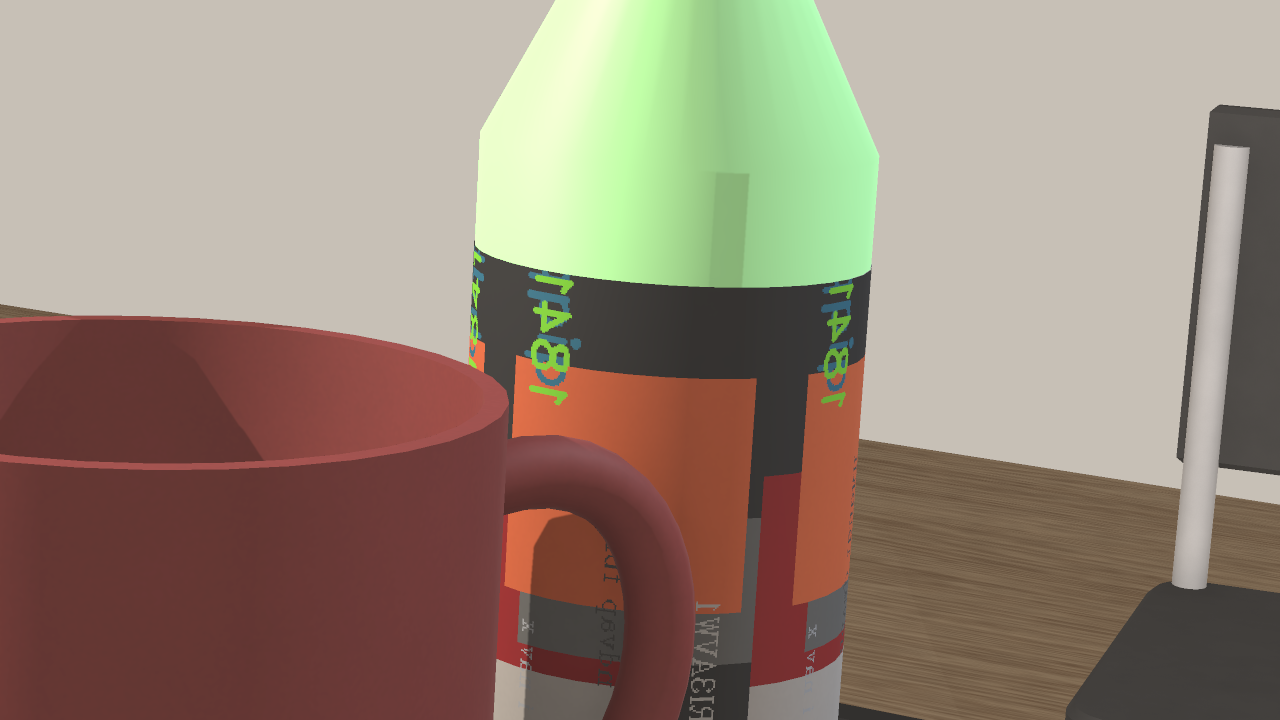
estimated depth of the point at <477, 677> - 0.346 metres
closest to lens, the point at <335, 662> or the point at <717, 138> - The point at <335, 662>
farther of the point at <850, 508> and the point at <1116, 510> - The point at <1116, 510>
